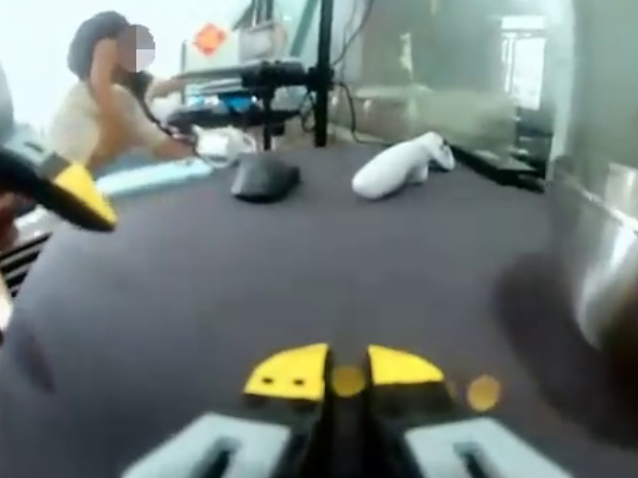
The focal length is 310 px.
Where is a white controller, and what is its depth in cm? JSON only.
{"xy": [402, 164], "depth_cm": 33.8}
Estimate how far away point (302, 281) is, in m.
0.182
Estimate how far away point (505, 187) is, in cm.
39.7
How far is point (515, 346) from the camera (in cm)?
13.0
